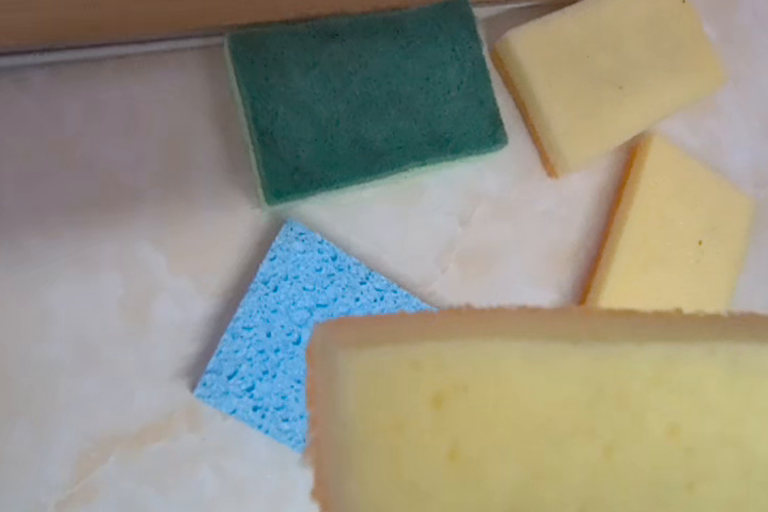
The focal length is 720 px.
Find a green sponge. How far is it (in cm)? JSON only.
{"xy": [367, 92], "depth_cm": 31.1}
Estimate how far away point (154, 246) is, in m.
0.29
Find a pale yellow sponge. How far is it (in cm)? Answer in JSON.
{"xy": [617, 60], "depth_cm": 36.4}
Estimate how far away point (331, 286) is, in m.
0.30
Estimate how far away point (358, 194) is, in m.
0.32
